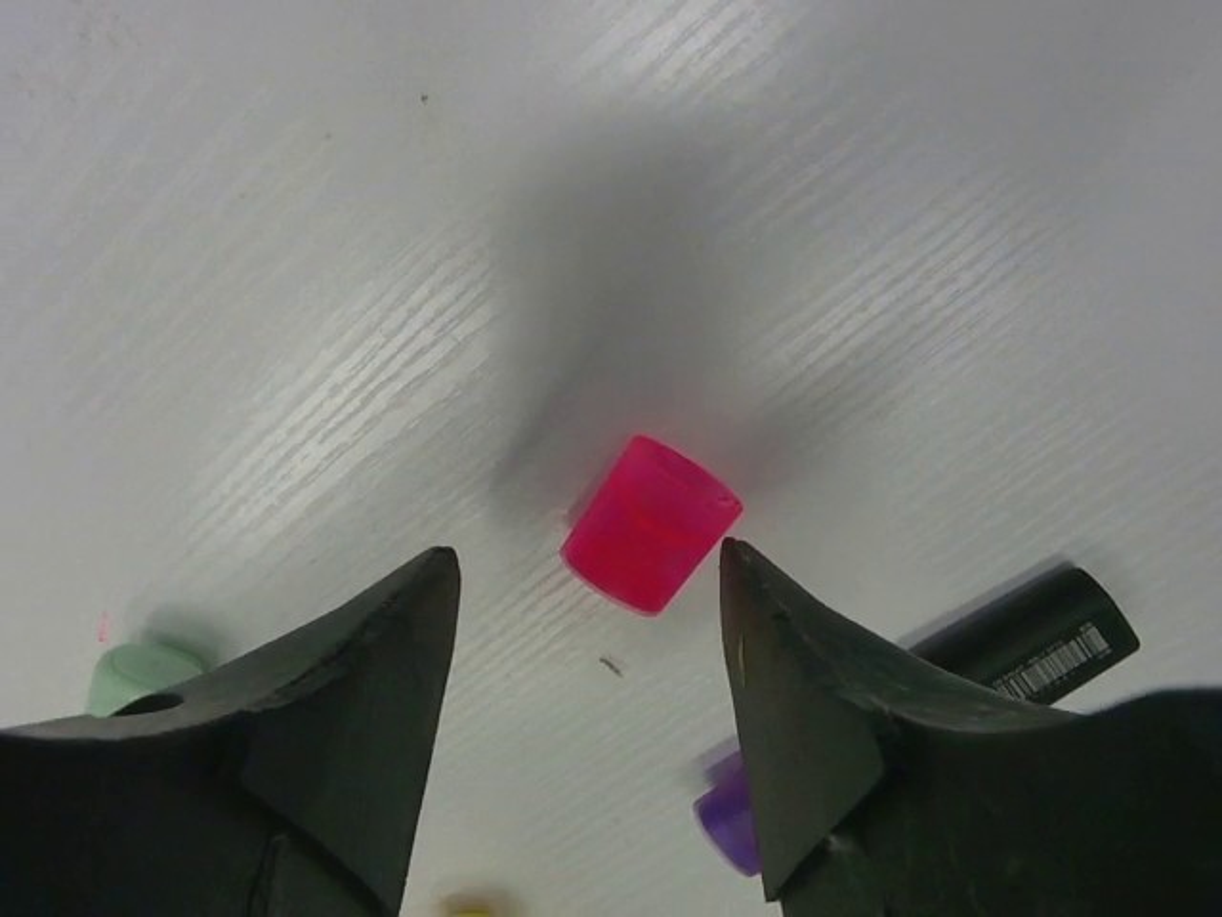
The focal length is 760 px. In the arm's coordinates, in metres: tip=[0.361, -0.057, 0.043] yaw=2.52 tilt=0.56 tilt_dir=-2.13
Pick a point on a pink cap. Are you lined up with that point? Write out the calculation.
Pink cap: pixel (650, 524)
Going straight down, the gripper lands at: (591, 545)
Offset right in the picture: about 0.012 m
Offset up in the picture: about 0.005 m
Picture right, in the arm's axes = (cos(yaw), sin(yaw)) = (cos(2.52), sin(2.52)) = (-0.813, 0.582)
Picture up, in the arm's axes = (-sin(yaw), cos(yaw)) = (-0.582, -0.813)
Move = offset right * picture right + offset up * picture up = 0.012 * (-0.813, 0.582) + 0.005 * (-0.582, -0.813) = (-0.013, 0.003) m
Target = tip + move = (0.361, -0.057) + (-0.013, 0.003) = (0.348, -0.054) m
Length of the move = sqrt((-0.013)^2 + 0.003^2) = 0.013 m
Lined up (within 0.02 m)? 0.013 < 0.02, so yes
